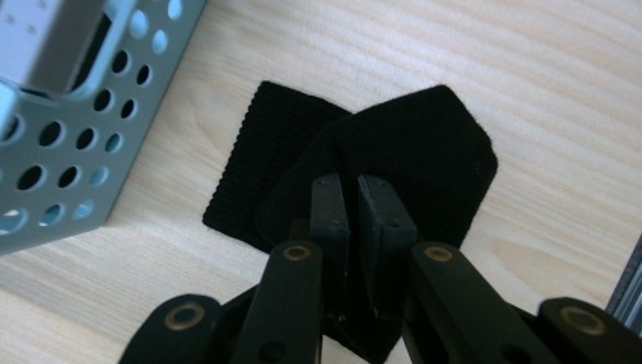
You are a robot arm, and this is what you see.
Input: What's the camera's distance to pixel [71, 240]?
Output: Roughly 15.7 centimeters.
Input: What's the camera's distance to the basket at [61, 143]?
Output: Roughly 10.5 centimeters.
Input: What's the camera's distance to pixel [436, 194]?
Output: Roughly 13.1 centimeters.
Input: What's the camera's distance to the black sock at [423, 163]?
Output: Roughly 13.2 centimeters.
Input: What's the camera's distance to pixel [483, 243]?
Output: Roughly 15.2 centimeters.
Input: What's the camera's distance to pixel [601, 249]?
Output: Roughly 15.0 centimeters.
